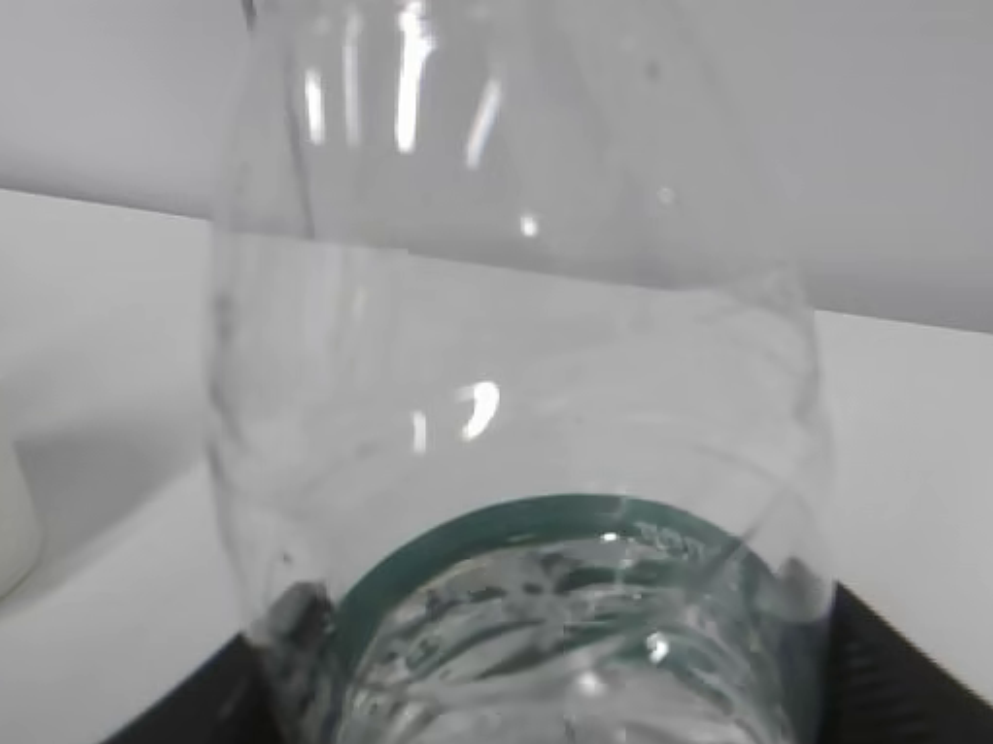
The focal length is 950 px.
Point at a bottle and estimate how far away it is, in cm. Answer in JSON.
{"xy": [517, 438], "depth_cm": 30.9}
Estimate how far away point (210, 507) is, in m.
0.289
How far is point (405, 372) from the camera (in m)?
0.355
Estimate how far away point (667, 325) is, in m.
0.361
